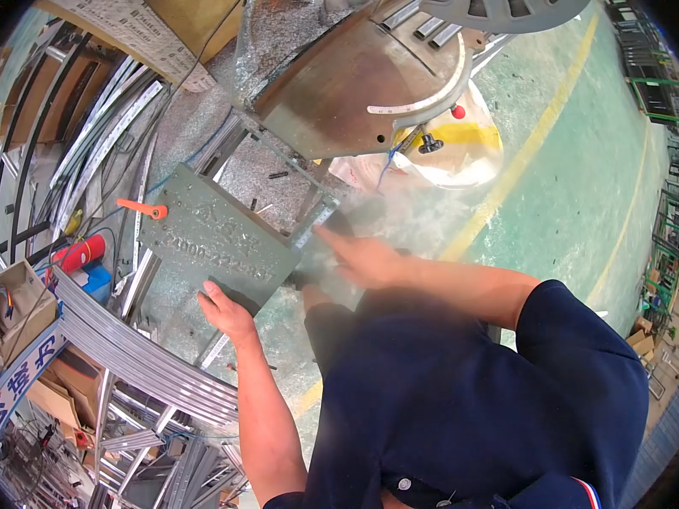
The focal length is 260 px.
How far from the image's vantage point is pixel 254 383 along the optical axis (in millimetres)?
371

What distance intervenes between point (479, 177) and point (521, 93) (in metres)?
1.13

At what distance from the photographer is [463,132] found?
77.8 centimetres

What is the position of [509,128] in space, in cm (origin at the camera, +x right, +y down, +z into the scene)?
(101.9, -76.8, 118.9)

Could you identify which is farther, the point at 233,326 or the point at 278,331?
the point at 278,331

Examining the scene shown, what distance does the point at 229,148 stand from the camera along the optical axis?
427mm

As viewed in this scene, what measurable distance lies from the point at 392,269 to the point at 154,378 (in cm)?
62.4

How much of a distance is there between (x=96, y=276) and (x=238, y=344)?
55.42 inches

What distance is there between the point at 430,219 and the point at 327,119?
1000mm

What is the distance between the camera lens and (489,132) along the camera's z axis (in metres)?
0.65

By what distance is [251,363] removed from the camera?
1.280 ft

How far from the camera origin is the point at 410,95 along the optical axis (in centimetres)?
43.0

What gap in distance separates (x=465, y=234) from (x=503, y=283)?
1098mm

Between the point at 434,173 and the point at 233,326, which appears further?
the point at 434,173

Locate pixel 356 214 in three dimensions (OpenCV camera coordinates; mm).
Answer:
(82, -192, 1251)

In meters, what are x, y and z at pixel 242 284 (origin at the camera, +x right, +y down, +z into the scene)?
(-0.170, 0.052, 0.433)

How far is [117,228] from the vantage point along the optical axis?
39.73 inches

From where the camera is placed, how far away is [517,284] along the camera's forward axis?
322 mm

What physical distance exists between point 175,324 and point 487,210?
1909 mm

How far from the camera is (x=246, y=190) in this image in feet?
3.68

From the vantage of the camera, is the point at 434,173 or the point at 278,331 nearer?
the point at 434,173

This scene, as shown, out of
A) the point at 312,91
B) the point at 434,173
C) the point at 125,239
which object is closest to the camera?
the point at 312,91

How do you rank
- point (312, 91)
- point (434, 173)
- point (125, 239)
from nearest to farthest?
1. point (312, 91)
2. point (434, 173)
3. point (125, 239)
